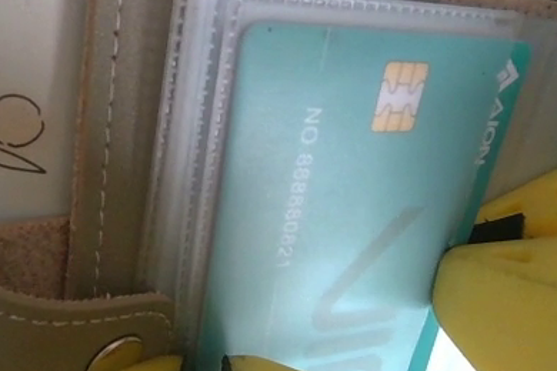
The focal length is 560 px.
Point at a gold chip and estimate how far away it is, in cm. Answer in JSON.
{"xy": [400, 96], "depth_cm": 8.6}
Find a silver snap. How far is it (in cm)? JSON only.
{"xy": [113, 358], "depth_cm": 7.9}
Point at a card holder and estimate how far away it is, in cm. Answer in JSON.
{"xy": [127, 119], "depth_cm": 7.5}
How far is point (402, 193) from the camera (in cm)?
9.4
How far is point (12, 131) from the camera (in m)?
0.073
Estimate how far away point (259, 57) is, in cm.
7.4
